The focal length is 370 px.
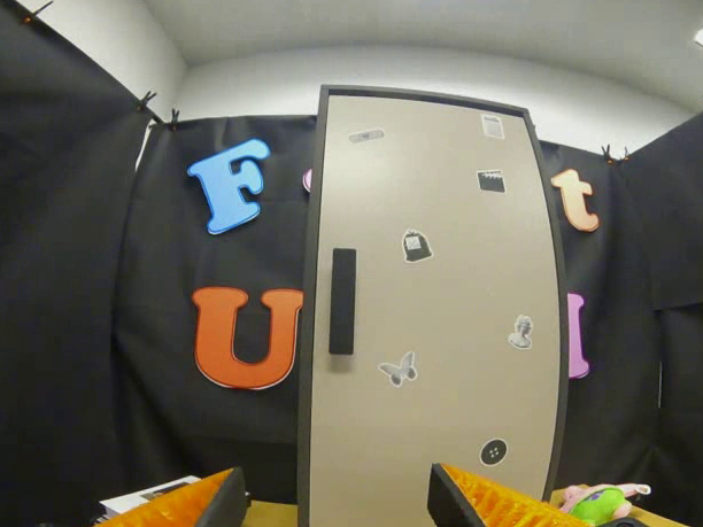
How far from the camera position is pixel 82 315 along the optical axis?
2.448ft

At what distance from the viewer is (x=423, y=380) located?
44.0 centimetres

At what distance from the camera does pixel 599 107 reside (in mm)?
1600

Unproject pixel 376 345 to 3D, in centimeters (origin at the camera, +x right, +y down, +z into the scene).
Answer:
(3.2, 11.6, 45.1)

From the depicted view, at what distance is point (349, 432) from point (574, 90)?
2301mm

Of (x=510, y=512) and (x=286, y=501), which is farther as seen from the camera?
(x=286, y=501)

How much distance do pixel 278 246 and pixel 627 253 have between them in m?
1.10

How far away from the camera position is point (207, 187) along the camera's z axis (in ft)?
3.43

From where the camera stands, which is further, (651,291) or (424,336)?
(651,291)

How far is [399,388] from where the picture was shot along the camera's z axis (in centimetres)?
43.7

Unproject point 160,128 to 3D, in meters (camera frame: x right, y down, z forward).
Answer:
(-0.678, -0.581, 1.121)

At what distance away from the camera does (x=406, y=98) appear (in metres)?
0.59

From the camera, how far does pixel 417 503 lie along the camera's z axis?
0.39 meters

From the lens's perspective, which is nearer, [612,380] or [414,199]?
[414,199]

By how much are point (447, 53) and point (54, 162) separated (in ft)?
6.78

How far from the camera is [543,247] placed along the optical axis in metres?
0.49

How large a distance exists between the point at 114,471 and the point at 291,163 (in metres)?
1.15

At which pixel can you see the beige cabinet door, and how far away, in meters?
[433,353], 0.451 meters
